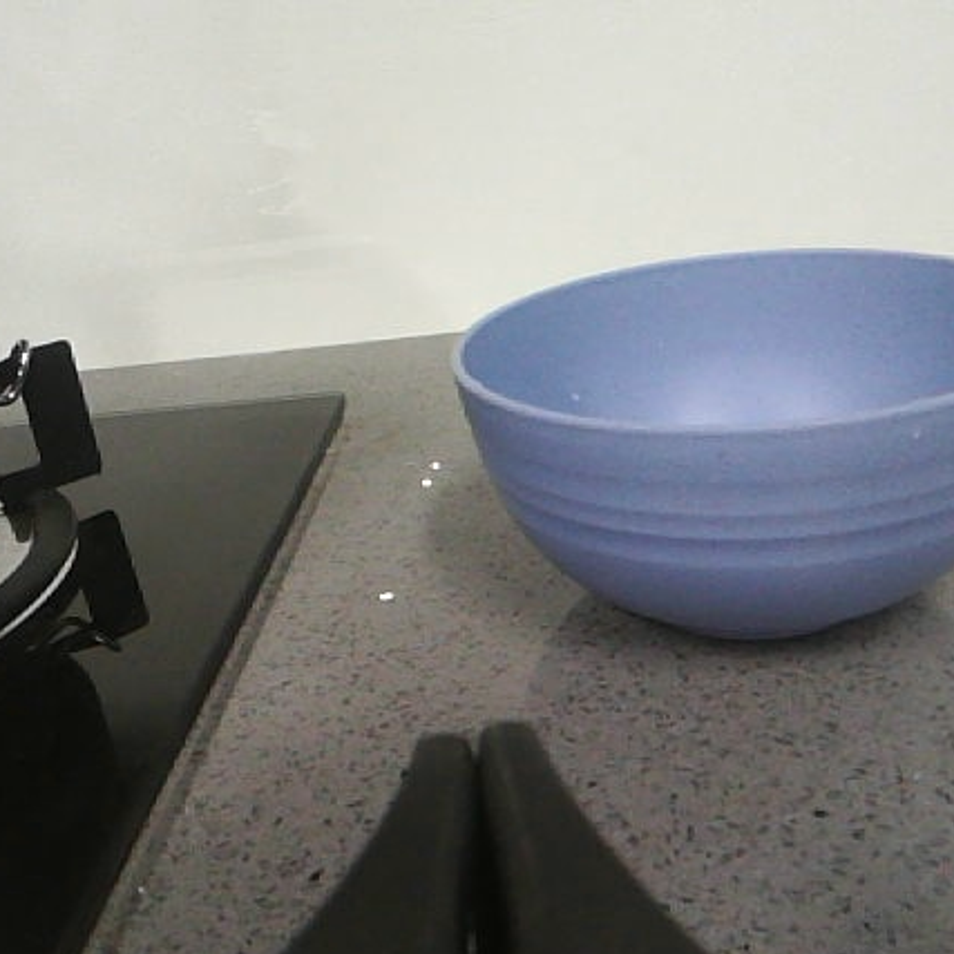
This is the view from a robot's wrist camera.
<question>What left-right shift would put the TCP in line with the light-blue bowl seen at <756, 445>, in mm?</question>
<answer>54 millimetres to the right</answer>
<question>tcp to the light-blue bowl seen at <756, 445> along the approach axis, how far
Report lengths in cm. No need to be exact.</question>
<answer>10 centimetres</answer>
